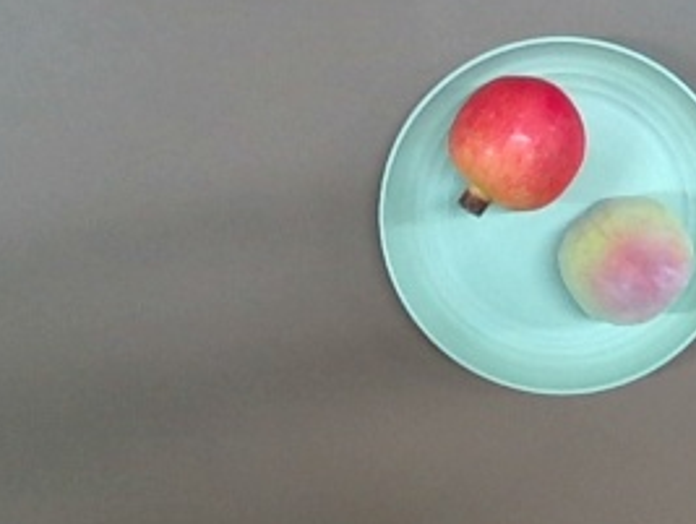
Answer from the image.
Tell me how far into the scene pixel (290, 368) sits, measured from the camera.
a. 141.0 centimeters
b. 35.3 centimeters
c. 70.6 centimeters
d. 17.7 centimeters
c
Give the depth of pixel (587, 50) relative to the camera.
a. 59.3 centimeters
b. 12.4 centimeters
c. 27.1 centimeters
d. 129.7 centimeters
a
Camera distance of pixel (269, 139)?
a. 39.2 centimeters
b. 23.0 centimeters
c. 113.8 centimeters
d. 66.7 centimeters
d
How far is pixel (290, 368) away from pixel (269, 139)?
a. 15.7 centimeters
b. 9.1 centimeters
a
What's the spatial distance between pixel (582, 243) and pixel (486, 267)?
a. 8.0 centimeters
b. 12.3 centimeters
a
